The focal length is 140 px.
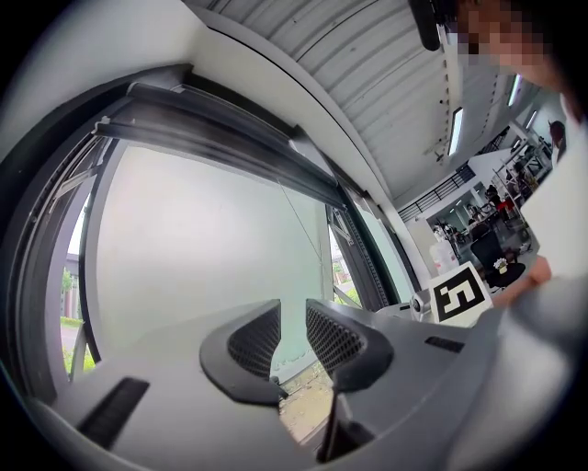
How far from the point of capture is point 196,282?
11.24 inches

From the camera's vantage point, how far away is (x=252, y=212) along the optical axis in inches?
17.18

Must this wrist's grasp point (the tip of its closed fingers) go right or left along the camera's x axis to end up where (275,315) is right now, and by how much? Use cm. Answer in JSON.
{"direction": "left", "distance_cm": 2.1}

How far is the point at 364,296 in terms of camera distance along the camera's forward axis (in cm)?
52.6

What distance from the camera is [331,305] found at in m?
0.095

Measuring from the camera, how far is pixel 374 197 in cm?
249.9

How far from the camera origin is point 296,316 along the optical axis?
0.478 metres

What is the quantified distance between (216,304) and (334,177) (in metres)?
0.746

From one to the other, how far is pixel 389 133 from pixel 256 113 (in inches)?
71.72

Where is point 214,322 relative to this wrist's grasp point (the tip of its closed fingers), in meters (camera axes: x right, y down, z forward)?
(-0.206, 0.173, 0.180)

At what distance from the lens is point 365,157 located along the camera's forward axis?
1.626 metres

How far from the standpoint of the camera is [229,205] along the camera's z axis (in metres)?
0.383

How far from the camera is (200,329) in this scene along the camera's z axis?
263 millimetres

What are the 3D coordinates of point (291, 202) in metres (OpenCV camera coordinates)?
(-0.003, -0.131, 0.581)

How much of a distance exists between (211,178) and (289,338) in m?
0.590

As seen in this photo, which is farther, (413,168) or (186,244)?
(413,168)

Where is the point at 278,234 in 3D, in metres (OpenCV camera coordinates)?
(-0.049, 0.002, 0.498)

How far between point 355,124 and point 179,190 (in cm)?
185.9

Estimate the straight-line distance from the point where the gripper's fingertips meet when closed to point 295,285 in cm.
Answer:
42.4

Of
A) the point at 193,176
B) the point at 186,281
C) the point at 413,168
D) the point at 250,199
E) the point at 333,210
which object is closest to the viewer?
the point at 186,281

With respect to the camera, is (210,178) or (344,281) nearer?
(210,178)

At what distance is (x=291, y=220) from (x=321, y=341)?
49.2cm

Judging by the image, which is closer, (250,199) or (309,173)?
(250,199)

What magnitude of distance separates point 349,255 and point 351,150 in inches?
53.99

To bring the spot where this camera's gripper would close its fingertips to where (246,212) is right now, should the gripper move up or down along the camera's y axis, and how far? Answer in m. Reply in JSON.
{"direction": "up", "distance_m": 0.118}

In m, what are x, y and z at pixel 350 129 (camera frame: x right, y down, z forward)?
(0.620, -1.112, 1.210)

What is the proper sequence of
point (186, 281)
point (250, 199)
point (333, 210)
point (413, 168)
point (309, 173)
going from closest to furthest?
point (186, 281), point (250, 199), point (309, 173), point (333, 210), point (413, 168)
